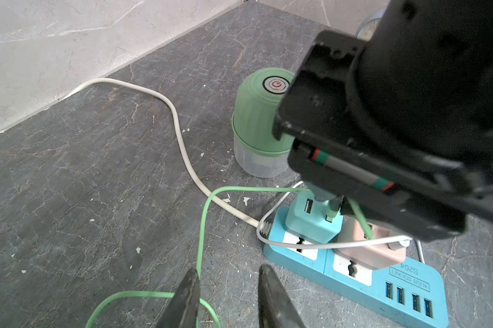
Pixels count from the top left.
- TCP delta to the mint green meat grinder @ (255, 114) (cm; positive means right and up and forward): (2.6, 2.2, 15.4)
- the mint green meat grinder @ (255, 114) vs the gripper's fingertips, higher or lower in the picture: higher
